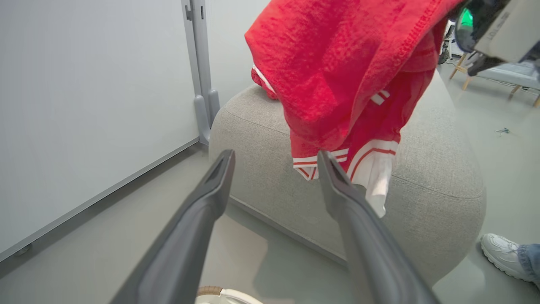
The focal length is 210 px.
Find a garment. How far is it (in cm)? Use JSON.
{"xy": [346, 52], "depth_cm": 14.7}
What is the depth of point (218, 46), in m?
0.716
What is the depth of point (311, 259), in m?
0.529
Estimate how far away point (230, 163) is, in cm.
9.3
